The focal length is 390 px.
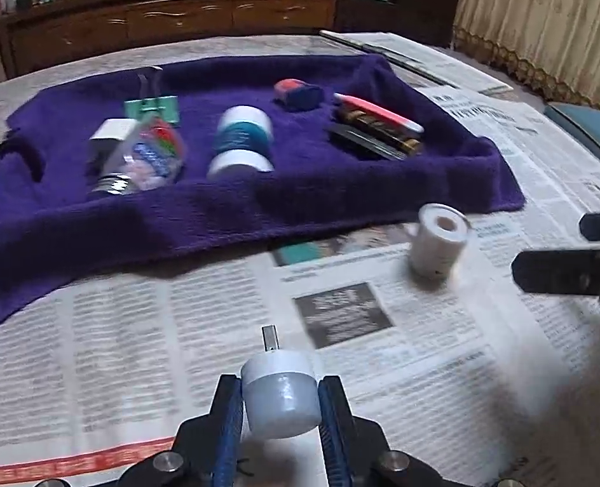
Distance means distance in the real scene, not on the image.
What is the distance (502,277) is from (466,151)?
101 mm

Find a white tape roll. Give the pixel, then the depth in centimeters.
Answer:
(437, 240), 19.1 centimeters

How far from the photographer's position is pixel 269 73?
1.159 ft

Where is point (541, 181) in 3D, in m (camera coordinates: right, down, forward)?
(0.231, -0.066, 0.322)

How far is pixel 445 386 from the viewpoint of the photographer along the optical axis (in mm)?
159

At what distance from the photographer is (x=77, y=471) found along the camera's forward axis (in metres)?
0.112

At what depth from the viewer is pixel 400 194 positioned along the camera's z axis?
22.6 cm

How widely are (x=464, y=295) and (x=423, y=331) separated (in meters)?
0.040

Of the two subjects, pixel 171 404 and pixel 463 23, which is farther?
pixel 463 23

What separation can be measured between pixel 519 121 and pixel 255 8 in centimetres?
188.2

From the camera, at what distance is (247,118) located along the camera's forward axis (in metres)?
0.235

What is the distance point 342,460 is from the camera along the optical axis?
0.078m

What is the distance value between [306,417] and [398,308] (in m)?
0.101

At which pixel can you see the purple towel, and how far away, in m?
(222, 209), 0.189 m

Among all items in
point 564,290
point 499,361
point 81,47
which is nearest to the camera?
point 564,290

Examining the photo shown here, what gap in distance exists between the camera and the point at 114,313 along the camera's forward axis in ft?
0.548

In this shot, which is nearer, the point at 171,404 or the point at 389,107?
the point at 171,404

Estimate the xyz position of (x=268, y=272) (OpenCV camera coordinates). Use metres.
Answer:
(-0.016, 0.015, 0.196)

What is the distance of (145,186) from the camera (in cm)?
19.8
